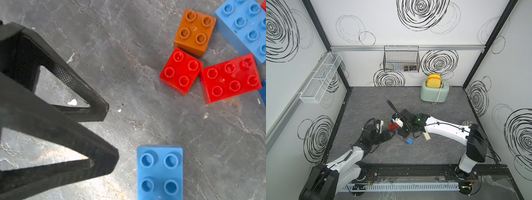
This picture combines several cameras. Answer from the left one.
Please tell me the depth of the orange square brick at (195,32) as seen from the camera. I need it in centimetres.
The camera is 18.9 cm from the orange square brick at (195,32).
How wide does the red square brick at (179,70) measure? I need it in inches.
It measures about 1.2 in.
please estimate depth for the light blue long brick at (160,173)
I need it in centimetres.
About 13.5 cm.
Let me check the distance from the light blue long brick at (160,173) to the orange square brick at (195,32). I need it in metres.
~0.132 m
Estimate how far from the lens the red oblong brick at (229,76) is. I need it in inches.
Estimated at 7.3 in.
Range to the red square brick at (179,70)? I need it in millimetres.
Its depth is about 190 mm.
